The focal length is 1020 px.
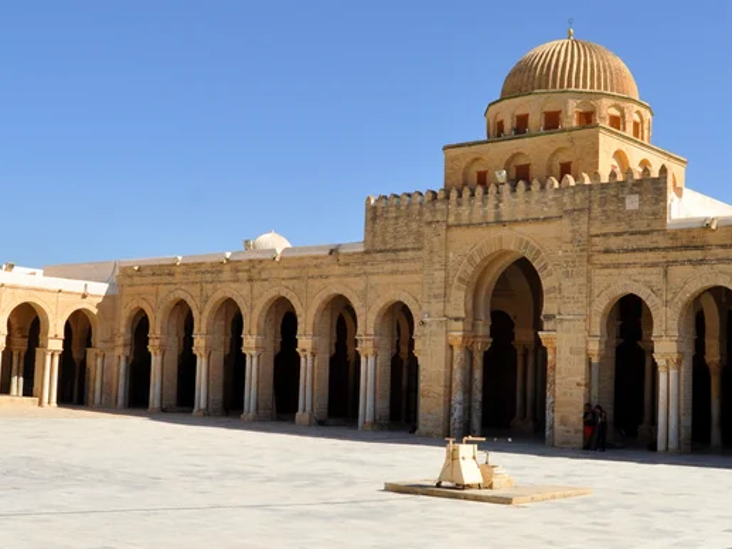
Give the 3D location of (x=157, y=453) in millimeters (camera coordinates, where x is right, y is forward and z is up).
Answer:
(-3605, 17726, -3103)

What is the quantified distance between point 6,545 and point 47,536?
529 mm

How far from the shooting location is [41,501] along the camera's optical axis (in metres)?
11.0

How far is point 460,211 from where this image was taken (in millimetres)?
24485

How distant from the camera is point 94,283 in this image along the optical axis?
32661mm

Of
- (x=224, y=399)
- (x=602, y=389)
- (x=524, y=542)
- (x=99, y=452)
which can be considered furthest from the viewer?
(x=224, y=399)

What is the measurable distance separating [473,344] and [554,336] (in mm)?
2580

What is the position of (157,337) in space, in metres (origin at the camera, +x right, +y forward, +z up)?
(-6.36, 31.27, -1.93)

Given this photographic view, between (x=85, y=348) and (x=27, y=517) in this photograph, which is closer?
(x=27, y=517)

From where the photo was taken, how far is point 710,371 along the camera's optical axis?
77.6ft

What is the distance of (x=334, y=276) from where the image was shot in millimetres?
27077

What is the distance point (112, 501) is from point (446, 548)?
4317mm

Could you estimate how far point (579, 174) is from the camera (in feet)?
77.0

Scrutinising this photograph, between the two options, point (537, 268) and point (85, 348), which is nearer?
point (537, 268)

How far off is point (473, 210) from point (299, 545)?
645 inches

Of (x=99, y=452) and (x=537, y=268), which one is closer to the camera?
(x=99, y=452)

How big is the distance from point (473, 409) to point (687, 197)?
7.28 metres

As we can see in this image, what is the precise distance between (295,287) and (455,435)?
6618 millimetres

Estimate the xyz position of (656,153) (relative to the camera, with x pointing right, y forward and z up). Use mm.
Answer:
(7495, 26237, 3126)

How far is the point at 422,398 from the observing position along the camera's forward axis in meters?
24.7

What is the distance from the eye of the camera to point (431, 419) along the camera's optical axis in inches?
964

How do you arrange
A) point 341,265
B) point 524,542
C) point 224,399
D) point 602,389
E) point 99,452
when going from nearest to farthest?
point 524,542, point 99,452, point 602,389, point 341,265, point 224,399

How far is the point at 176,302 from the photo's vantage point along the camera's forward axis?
31.3 m
